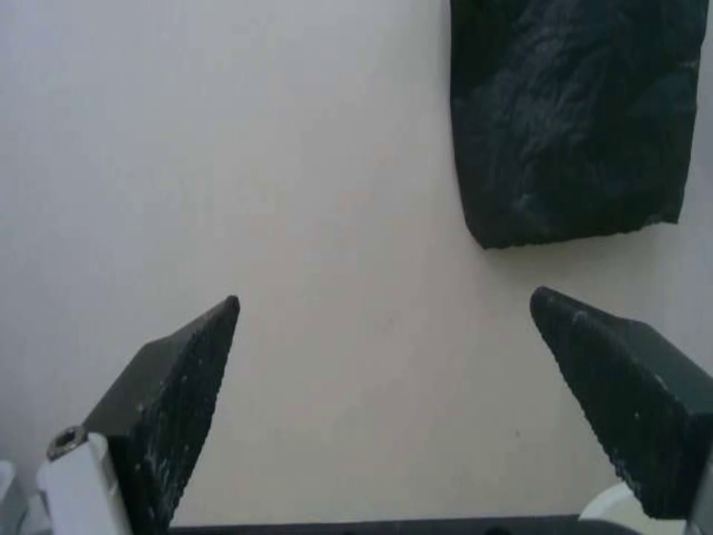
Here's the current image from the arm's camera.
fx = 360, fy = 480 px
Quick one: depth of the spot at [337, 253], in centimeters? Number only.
56.4

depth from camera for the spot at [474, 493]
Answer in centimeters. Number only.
62.2

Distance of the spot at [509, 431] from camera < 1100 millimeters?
Yes

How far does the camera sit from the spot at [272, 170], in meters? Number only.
0.548

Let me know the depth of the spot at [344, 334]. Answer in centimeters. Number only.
59.2

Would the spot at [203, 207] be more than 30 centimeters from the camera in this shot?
Yes

